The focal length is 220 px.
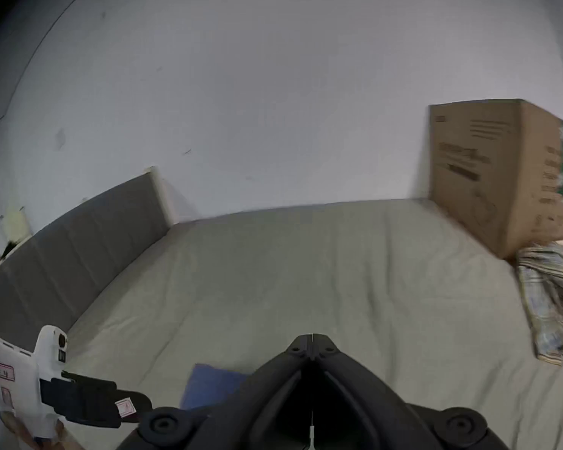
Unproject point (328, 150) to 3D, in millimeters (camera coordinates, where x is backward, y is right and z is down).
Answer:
(-987, 219, -361)

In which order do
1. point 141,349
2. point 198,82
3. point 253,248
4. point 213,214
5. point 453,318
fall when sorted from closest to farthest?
1. point 453,318
2. point 141,349
3. point 253,248
4. point 198,82
5. point 213,214

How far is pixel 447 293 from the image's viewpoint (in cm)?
38.8

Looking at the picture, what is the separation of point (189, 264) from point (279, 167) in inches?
24.36

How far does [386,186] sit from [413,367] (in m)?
0.93

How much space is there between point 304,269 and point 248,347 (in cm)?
28.1

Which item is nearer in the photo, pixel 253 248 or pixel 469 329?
pixel 469 329

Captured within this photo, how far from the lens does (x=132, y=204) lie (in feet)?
3.09

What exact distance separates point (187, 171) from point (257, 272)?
81.6cm

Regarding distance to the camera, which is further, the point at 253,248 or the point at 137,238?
the point at 137,238

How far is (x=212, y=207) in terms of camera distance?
3.929ft

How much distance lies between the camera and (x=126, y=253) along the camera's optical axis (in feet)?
2.84

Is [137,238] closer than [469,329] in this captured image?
No

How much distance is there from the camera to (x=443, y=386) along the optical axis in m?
0.21

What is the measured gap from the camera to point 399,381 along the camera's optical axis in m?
0.25

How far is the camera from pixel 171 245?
954 mm

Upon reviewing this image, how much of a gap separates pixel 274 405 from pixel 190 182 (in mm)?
1249

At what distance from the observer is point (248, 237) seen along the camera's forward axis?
867mm

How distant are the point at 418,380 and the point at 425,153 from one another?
3.433 feet

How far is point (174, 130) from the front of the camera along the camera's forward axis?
1.04 m

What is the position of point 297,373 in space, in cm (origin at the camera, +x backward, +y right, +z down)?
(-7.2, 0.5, 5.9)

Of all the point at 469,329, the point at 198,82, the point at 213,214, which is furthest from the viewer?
the point at 213,214

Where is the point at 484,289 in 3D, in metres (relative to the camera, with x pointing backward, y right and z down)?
(-0.356, 0.507, 0.151)
